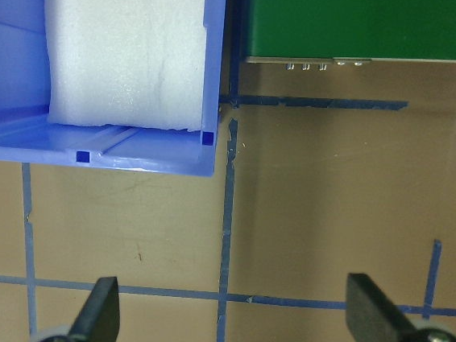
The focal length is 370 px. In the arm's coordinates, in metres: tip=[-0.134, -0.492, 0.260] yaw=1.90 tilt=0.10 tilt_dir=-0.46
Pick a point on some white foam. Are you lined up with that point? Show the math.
White foam: at (126, 31)
Spot straight below the gripper: (228, 160)
Error right in the picture ≈ -0.105 m
Error up in the picture ≈ 0.138 m
Picture right, in the arm's axes = (cos(yaw), sin(yaw)) = (cos(1.90), sin(1.90)) = (-0.323, 0.946)
Picture up, in the arm's axes = (-sin(yaw), cos(yaw)) = (-0.946, -0.323)
Move = error right · picture right + error up · picture up = -0.105 · (-0.323, 0.946) + 0.138 · (-0.946, -0.323) = (-0.097, -0.144) m
Goal = tip + move = (-0.134, -0.492) + (-0.097, -0.144) = (-0.231, -0.636) m
Distance to move = √((-0.097)² + (-0.144)²) = 0.174 m
Lined up (within 0.02 m)? 0.174 ≥ 0.02, so no
